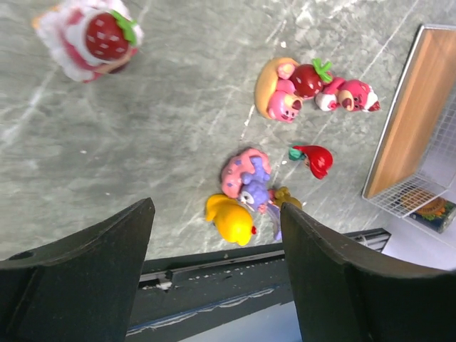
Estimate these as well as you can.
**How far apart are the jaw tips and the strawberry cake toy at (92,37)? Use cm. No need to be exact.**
approximately 10cm

